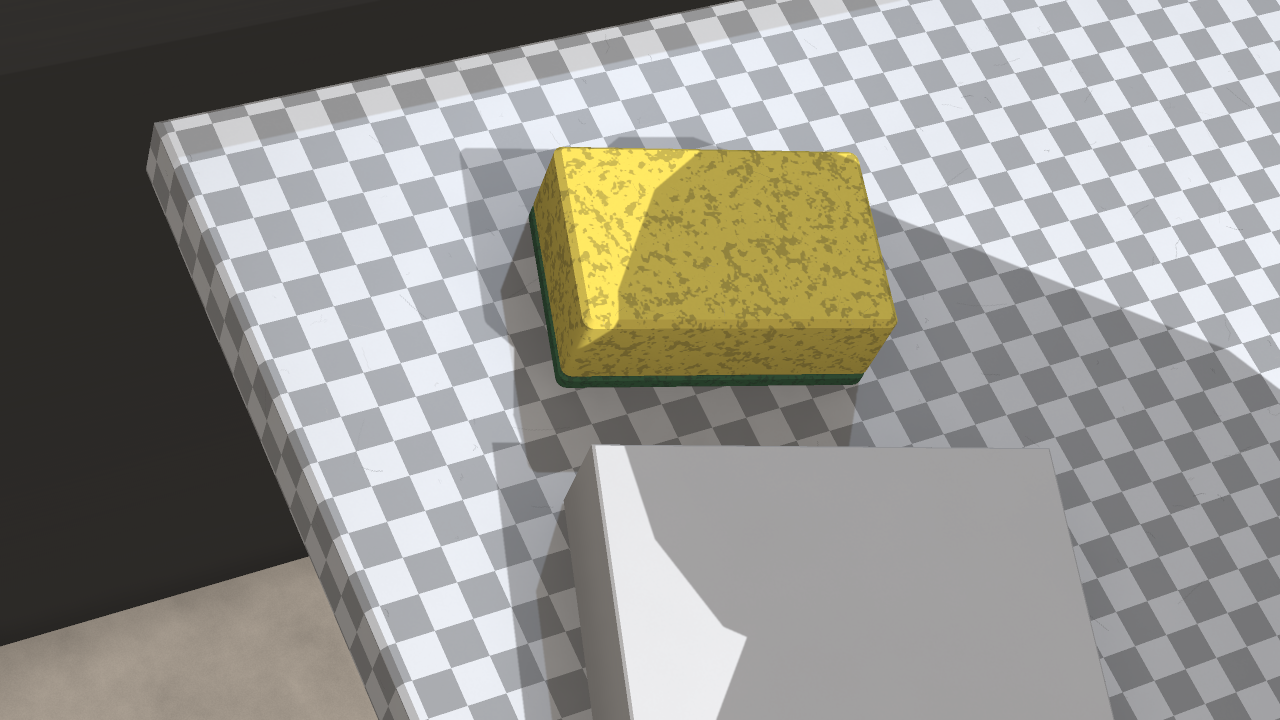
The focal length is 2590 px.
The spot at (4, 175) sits 112.5 cm from the camera.
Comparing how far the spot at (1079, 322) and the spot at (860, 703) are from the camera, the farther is the spot at (1079, 322).
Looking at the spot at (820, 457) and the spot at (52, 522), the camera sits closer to the spot at (820, 457).
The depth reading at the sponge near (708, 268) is 78.4 cm.
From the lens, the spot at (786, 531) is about 74.6 cm away.
